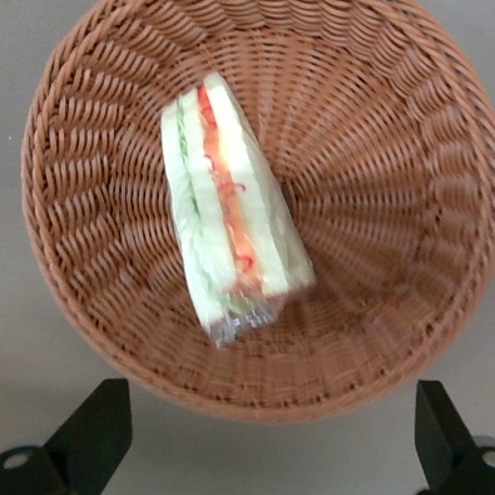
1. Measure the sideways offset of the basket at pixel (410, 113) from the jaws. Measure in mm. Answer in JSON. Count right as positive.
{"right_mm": 77}
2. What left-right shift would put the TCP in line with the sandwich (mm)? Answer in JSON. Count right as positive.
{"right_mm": -28}
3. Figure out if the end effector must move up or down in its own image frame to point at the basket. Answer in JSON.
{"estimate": "up"}
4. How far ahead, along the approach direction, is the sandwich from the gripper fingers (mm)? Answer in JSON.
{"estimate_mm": 90}
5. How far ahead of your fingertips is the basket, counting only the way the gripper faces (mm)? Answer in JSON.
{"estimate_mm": 173}
